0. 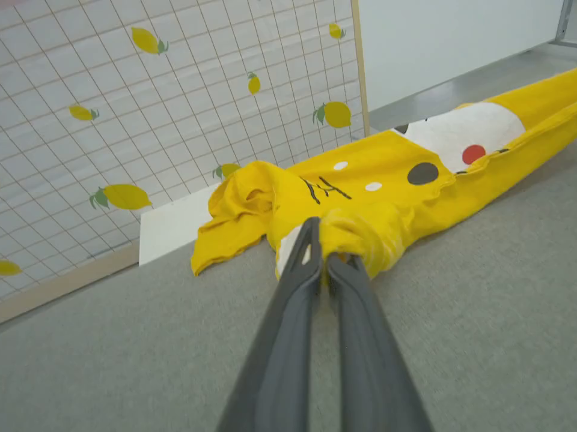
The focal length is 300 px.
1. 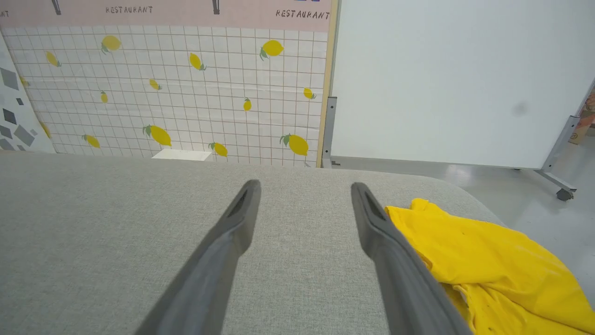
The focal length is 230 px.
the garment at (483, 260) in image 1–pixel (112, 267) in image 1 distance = 38.3 cm
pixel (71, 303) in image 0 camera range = 30.9 cm
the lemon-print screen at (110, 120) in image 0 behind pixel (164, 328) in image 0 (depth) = 39.2 cm
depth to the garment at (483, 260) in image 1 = 23.2 cm
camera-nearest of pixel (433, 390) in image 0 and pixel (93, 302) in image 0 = pixel (433, 390) in image 0
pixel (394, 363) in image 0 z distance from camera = 5.6 cm
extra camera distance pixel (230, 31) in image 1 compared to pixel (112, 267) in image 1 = 53.0 cm
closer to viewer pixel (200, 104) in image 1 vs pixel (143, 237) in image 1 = pixel (143, 237) in image 1
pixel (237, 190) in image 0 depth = 33.6 cm
